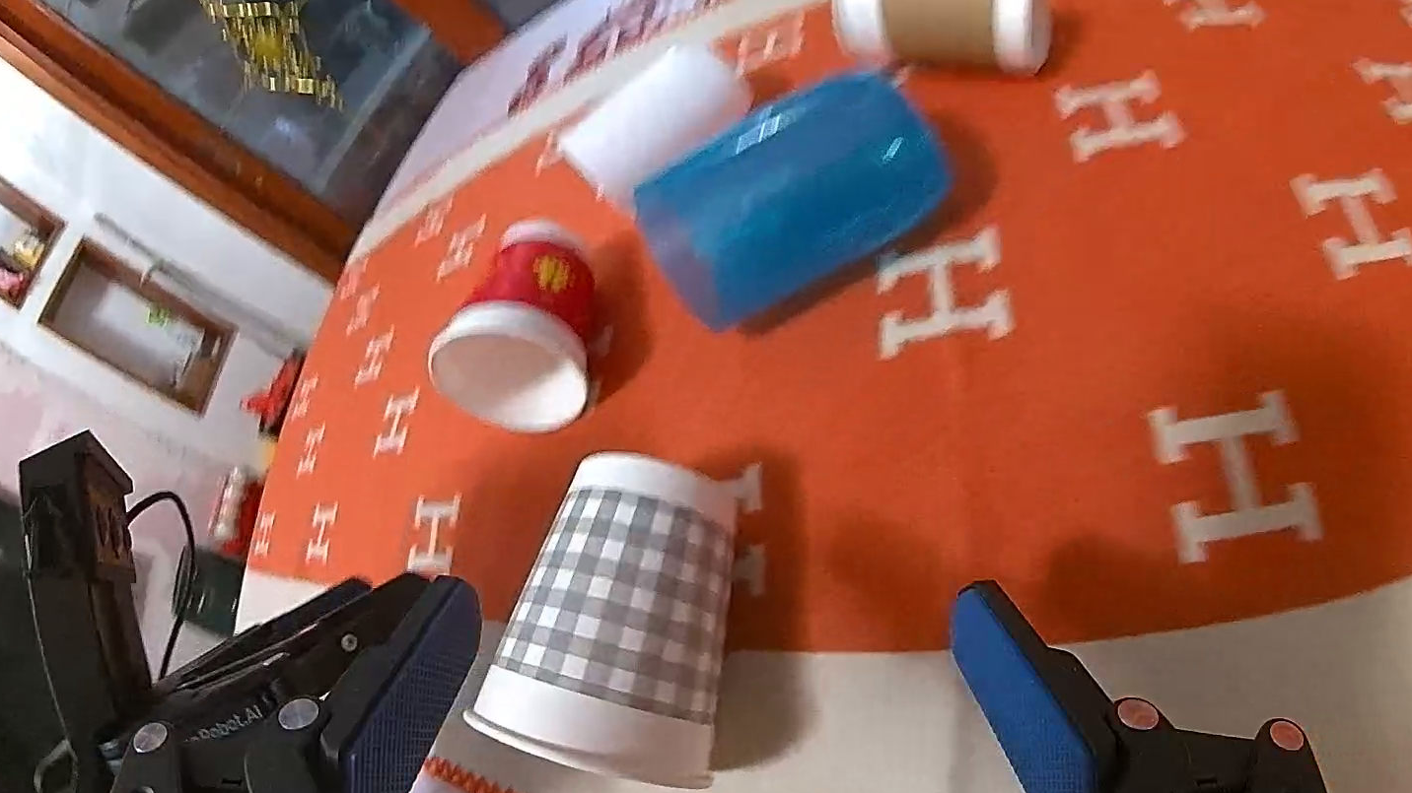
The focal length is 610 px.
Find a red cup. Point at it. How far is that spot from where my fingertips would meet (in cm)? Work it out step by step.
Where the fingertips would meet: pixel (720, 591), depth ≈ 12.9 cm
Red cup: pixel (510, 355), depth ≈ 25.4 cm
Ahead = object depth - fingertip depth = 25.4 - 12.9 = 12.5 cm
Right of the fingertips ≈ -9.1 cm
Down from the fingertips ≈ -6.7 cm
Distance = √(ahead² + right² + down²) = √(12.5² + (-9.1)² + (-6.7)²) = 16.9 cm
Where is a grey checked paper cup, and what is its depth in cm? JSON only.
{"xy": [602, 679], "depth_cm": 13.9}
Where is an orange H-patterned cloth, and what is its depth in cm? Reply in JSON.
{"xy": [1162, 385], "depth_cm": 14.4}
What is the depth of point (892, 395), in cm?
19.5
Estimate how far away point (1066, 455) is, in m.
0.15
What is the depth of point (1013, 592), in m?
0.15
